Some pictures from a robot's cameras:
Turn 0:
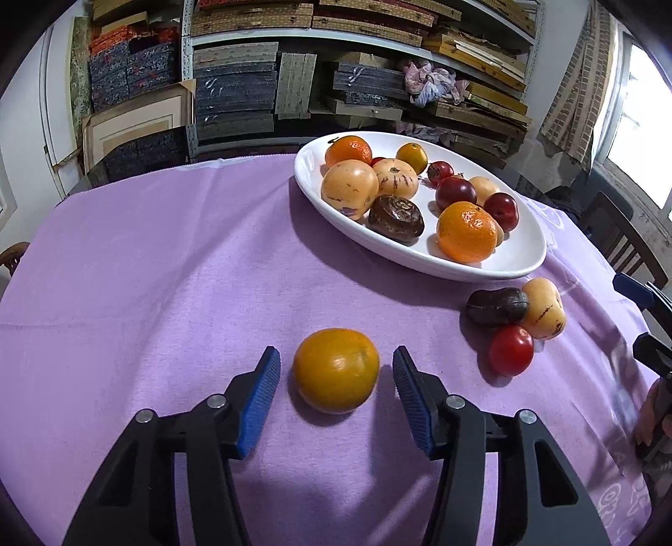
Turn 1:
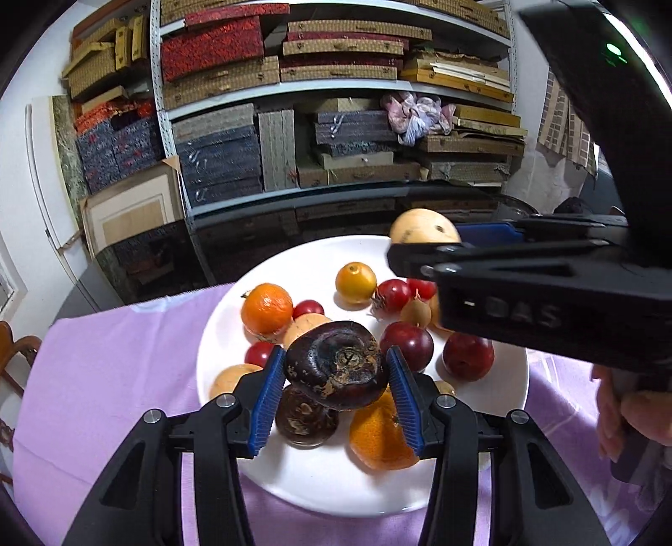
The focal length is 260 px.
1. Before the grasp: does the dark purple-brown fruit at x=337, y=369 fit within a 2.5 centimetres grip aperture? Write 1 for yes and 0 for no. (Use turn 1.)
0
